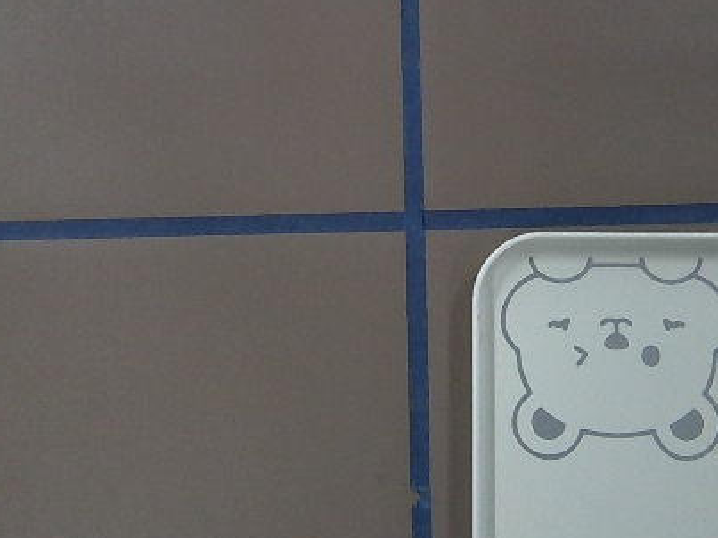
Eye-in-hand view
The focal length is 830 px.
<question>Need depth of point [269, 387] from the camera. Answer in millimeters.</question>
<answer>Approximately 422 mm.</answer>
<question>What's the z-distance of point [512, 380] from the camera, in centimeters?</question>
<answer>Around 40.9 cm.</answer>
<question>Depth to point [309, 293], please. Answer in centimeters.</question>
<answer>Roughly 42.2 cm.</answer>
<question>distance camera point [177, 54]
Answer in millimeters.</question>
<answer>Looks like 433 mm.</answer>
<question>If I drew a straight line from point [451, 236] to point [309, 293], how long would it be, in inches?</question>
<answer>It's about 3.1 in.</answer>
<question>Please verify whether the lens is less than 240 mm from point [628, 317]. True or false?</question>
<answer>false</answer>
